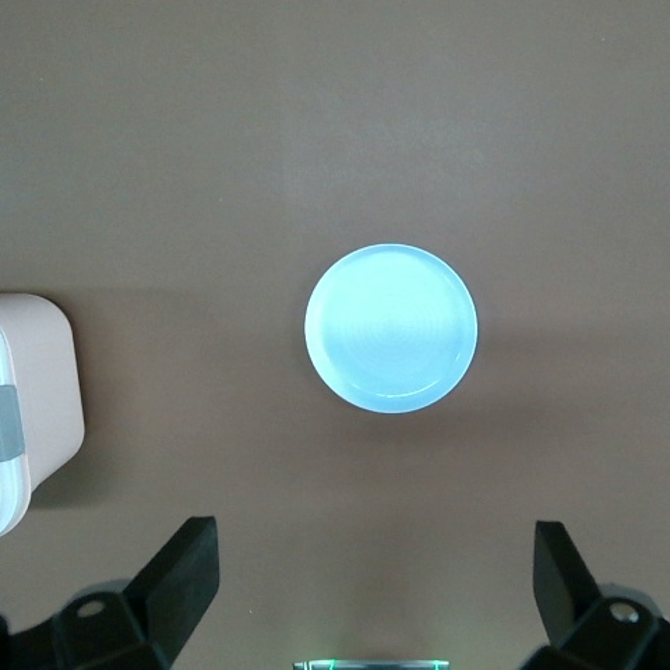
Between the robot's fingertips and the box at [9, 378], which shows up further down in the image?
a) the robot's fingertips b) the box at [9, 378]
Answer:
a
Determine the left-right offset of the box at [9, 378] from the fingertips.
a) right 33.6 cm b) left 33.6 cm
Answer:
b
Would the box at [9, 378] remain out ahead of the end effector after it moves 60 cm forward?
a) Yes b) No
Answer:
b
